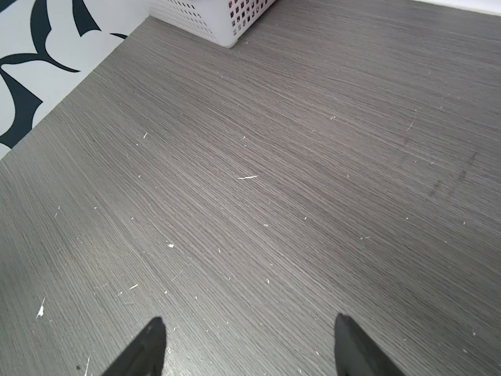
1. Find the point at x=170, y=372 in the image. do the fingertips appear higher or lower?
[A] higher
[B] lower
[A] higher
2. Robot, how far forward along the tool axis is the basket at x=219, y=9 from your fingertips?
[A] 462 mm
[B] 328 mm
[B] 328 mm
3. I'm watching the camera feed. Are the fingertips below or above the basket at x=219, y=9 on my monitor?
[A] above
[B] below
[B] below
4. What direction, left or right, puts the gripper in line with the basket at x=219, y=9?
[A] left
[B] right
[A] left
